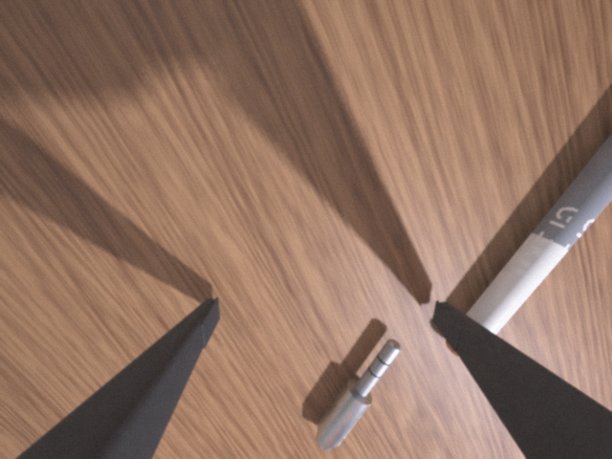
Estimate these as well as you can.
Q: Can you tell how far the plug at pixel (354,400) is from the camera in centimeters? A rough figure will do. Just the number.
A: 12
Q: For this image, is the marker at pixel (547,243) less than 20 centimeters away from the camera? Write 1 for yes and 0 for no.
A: 1
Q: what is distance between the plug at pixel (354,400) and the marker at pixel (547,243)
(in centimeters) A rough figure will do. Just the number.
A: 10
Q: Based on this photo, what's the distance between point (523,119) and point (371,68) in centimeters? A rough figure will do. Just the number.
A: 6
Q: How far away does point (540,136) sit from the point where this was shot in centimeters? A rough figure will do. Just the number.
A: 10
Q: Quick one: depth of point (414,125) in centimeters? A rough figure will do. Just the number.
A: 10
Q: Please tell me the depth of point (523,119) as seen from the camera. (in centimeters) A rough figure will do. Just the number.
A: 9
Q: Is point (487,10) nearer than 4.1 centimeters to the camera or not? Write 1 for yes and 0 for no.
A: 0
